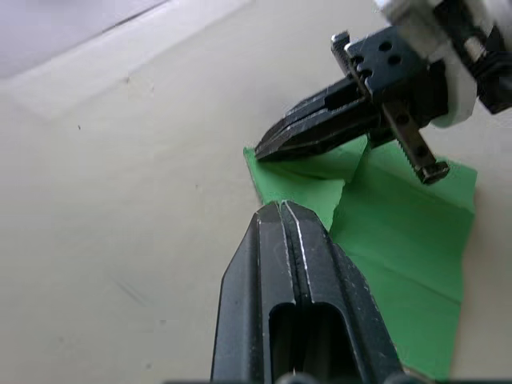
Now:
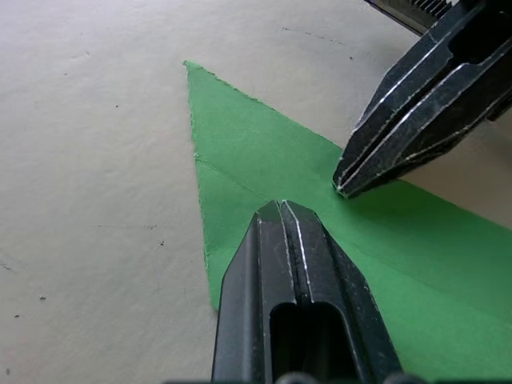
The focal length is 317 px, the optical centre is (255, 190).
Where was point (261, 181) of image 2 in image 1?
hidden
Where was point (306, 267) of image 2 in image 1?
on the gripper
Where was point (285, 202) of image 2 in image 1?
on the gripper
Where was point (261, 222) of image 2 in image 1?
on the gripper
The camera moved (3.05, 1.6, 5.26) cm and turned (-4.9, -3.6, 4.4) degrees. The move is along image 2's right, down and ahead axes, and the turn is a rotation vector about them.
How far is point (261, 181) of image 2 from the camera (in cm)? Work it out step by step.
In image 1: hidden, so can't triangulate
Depth by eye ≈ 10.6 cm
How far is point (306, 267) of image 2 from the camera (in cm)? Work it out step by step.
In image 1: it moves with the camera, so can't triangulate
Depth by eye ≈ 6.3 cm
